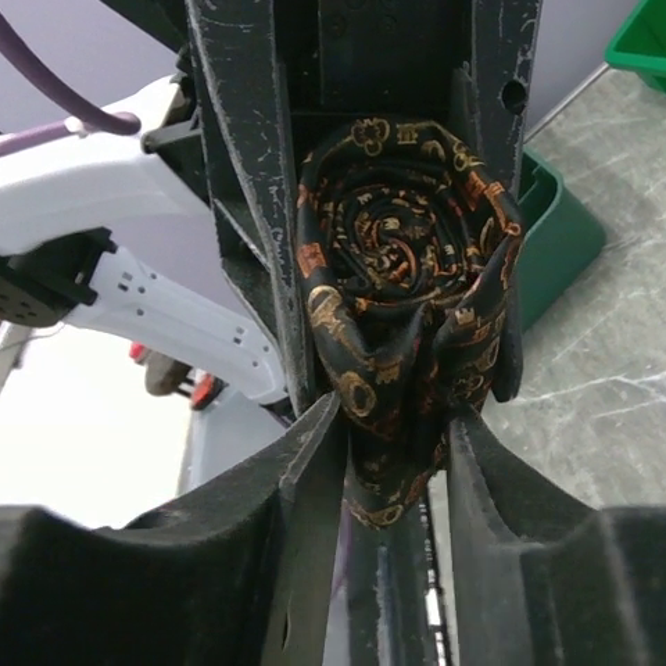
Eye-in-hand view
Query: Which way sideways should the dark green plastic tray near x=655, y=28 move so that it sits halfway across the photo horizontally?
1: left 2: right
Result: 1
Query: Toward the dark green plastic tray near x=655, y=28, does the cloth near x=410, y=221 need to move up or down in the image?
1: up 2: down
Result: 1
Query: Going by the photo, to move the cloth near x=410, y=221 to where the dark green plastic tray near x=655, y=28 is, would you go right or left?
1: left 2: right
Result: 2
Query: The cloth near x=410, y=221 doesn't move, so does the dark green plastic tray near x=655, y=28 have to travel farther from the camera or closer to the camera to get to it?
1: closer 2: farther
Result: 1
